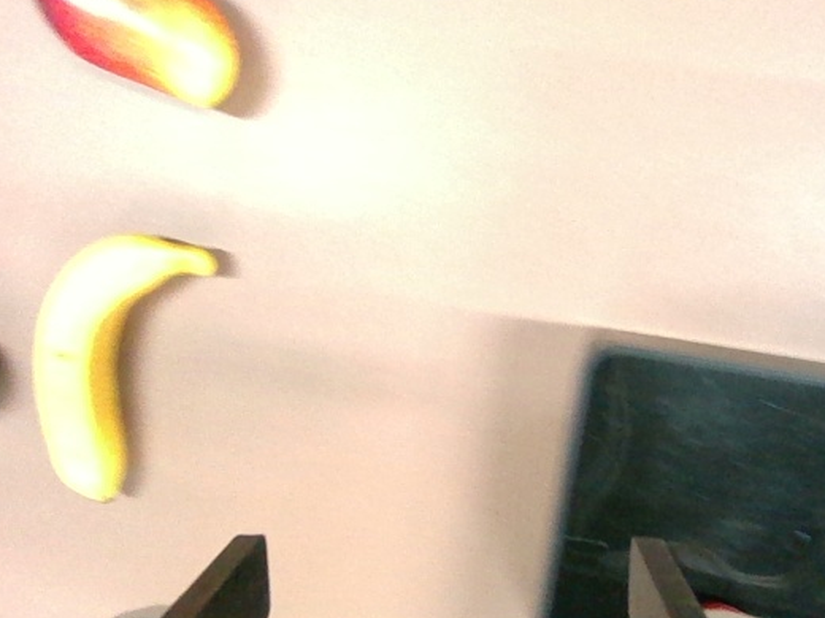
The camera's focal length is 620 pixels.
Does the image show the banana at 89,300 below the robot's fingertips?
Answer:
No.
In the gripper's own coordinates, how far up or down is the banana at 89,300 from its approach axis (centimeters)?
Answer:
About 6.7 cm up.
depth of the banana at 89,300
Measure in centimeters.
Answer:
Roughly 37.7 cm.
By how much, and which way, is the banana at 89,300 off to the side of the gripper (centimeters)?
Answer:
Around 23.6 cm left.
